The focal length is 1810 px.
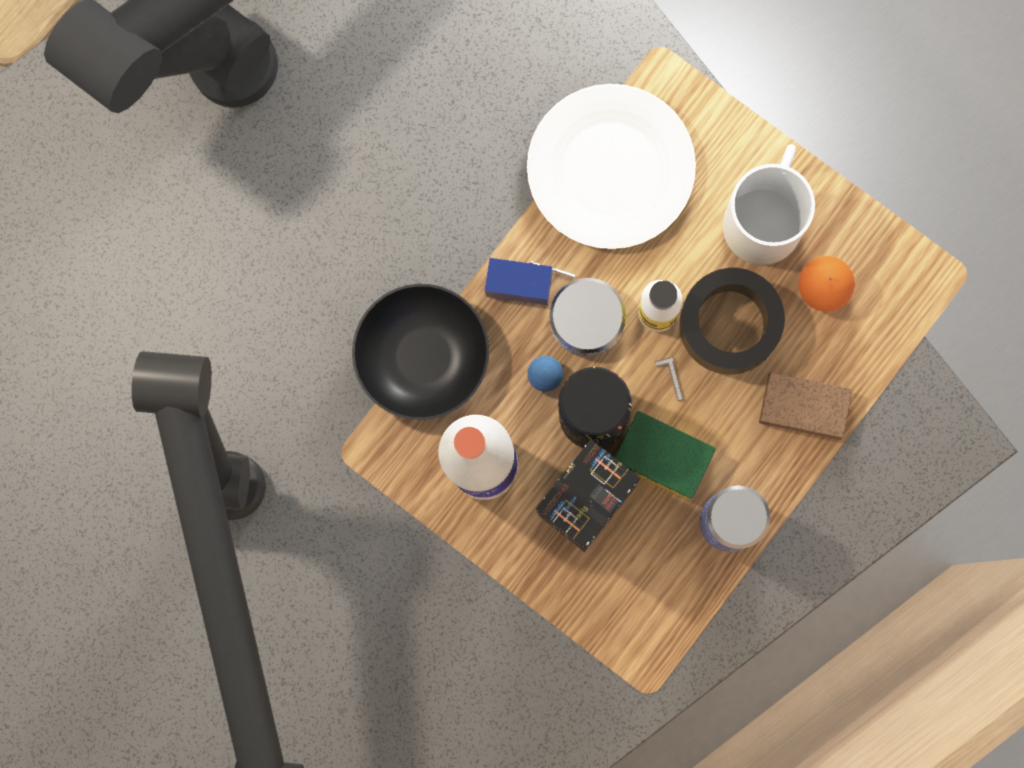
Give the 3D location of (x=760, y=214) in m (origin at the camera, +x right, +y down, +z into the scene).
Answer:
(0.281, -0.192, 2.042)

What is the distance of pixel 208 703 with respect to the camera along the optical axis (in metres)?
2.002

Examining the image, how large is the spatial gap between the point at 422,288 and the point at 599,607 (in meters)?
0.405

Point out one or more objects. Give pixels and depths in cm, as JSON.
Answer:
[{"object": "plate", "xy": [611, 166], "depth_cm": 205.4}, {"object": "box", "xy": [805, 406], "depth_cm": 199.3}]

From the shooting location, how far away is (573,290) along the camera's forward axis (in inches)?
79.02

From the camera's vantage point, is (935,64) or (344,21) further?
(935,64)

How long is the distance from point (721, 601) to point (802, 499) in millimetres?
145

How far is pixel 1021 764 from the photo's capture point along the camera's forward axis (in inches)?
109.04

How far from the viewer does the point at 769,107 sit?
9.536 feet

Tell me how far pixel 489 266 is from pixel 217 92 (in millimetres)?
371

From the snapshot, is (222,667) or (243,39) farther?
(243,39)

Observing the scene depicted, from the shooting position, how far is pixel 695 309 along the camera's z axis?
1987mm

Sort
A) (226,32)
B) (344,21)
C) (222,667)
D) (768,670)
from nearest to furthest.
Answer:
(222,667), (226,32), (344,21), (768,670)

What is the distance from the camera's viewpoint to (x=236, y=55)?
1952 millimetres

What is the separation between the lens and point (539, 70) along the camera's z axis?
6.811 feet

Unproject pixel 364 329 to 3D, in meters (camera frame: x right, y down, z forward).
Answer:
(-0.164, -0.061, 2.013)

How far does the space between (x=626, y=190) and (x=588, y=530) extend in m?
0.426

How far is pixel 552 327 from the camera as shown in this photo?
200.6 cm
